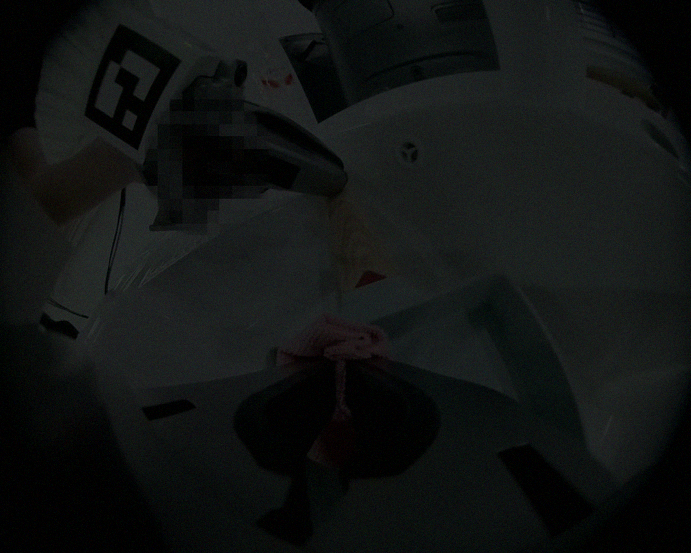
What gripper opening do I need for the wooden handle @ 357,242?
1.4 inches.
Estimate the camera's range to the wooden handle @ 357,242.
4.4 inches.
